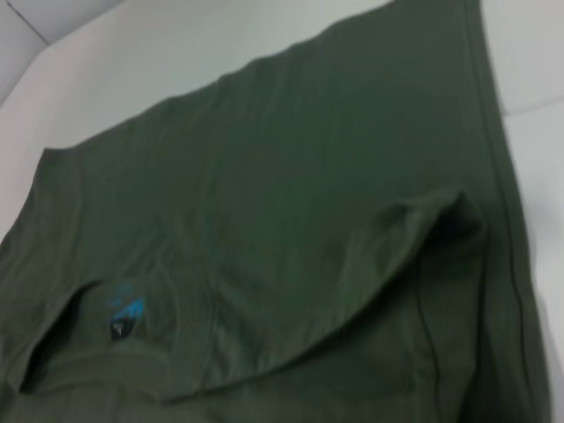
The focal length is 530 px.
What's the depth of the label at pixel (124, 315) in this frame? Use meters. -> 0.386 meters
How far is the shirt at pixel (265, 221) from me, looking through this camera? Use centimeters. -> 37.1 centimeters
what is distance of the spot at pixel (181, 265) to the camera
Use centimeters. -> 38.9 centimeters
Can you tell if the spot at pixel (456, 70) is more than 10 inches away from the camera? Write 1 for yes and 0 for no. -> 1
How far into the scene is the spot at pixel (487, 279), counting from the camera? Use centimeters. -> 25.0 centimeters
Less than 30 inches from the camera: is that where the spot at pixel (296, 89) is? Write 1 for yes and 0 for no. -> 1
